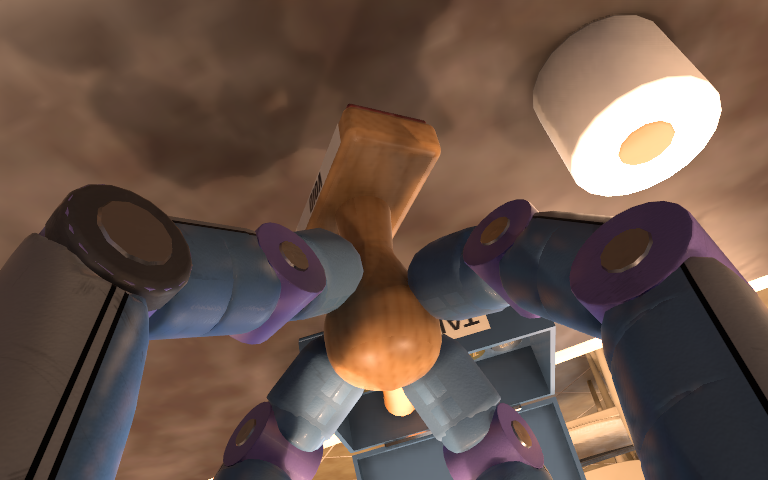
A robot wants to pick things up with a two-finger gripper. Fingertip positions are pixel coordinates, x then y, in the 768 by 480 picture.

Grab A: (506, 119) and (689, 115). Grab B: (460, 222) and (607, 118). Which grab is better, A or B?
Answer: A

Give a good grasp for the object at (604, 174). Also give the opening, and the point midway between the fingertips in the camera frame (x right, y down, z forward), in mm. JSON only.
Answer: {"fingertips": [[530, 155], [704, 30]], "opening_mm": 82, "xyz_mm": [95, -60, 249]}

